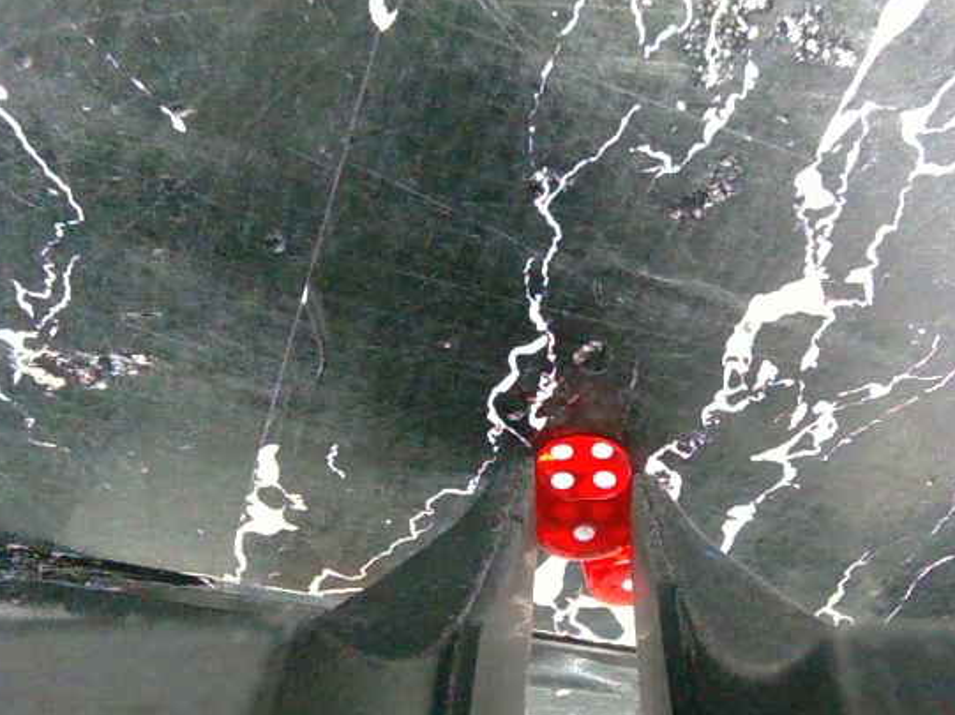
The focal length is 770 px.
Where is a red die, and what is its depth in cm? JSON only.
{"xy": [583, 470], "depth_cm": 14.7}
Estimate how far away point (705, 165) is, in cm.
11.5
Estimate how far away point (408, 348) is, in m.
0.131
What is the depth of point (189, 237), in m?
0.113
